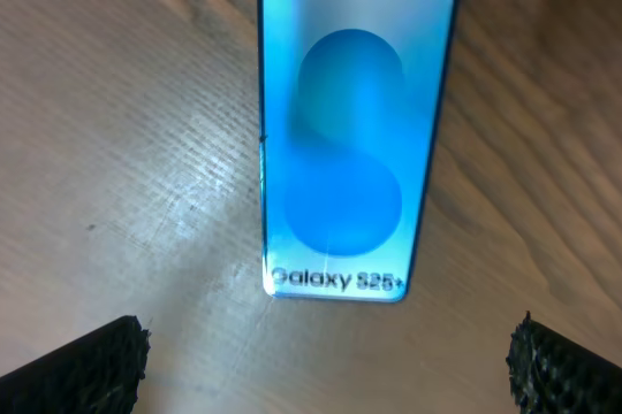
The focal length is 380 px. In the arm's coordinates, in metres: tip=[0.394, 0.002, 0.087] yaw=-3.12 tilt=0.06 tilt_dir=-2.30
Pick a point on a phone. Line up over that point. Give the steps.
Phone: pixel (347, 161)
Spot straight below the gripper: (321, 205)
Offset right in the image ≈ 0.011 m
Offset up in the image ≈ 0.022 m
Image right, in the arm's axes = (cos(yaw), sin(yaw)) = (cos(-3.12), sin(-3.12)) = (-1.000, -0.022)
Image up, in the arm's axes = (-sin(yaw), cos(yaw)) = (0.022, -1.000)
Move = offset right · image right + offset up · image up = 0.011 · (-1.000, -0.022) + 0.022 · (0.022, -1.000) = (-0.011, -0.022) m
Goal = tip + move = (0.394, 0.002) + (-0.011, -0.022) = (0.383, -0.020) m
Length of the move = √((-0.011)² + (-0.022)²) = 0.025 m
Lined up before the move (within 0.02 m)? 0.025 ≥ 0.02, so no
